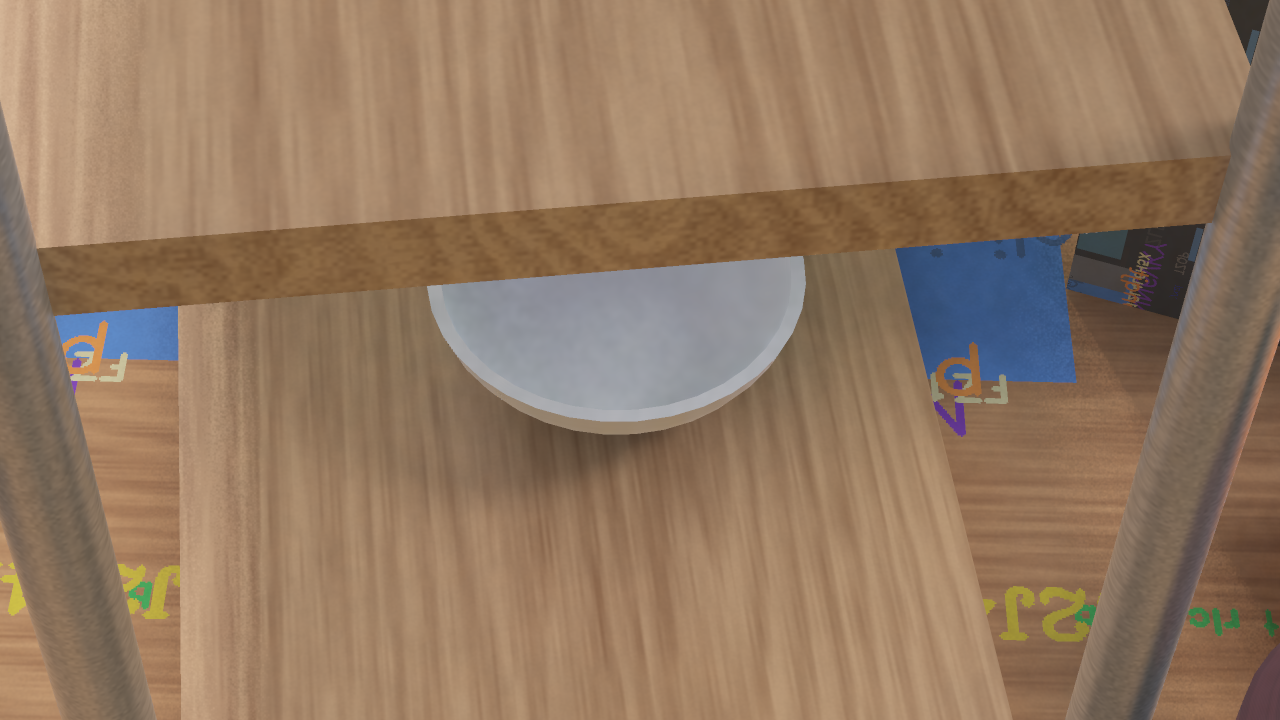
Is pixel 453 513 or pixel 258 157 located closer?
pixel 258 157

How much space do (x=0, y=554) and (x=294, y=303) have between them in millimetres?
84

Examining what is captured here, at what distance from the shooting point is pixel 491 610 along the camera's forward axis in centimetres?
50.5

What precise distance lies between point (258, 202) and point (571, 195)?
0.125ft

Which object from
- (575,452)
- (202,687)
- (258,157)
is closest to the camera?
(258,157)

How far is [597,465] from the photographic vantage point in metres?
0.528

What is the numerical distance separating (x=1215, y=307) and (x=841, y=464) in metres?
0.204

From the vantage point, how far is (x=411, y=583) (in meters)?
0.508

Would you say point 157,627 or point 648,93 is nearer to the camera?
point 648,93

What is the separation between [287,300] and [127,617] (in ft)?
0.661

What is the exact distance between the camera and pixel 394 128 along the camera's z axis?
12.38 inches

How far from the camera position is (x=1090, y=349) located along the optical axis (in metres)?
0.567

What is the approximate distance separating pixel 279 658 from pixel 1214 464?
8.40 inches

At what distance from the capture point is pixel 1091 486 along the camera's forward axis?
54.3 cm

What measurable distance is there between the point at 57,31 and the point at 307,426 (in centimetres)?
21.7

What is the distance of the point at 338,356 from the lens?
54.6cm

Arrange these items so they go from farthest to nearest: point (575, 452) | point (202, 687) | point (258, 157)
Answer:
point (575, 452), point (202, 687), point (258, 157)

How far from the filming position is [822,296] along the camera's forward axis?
55.9 cm

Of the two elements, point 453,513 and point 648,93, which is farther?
point 453,513

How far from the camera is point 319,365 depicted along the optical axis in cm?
54.4

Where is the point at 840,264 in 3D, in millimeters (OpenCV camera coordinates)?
(45, -22, 565)

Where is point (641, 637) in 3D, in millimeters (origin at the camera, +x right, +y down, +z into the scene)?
(0, 56, 501)

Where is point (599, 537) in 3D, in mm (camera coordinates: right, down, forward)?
(-8, 37, 516)
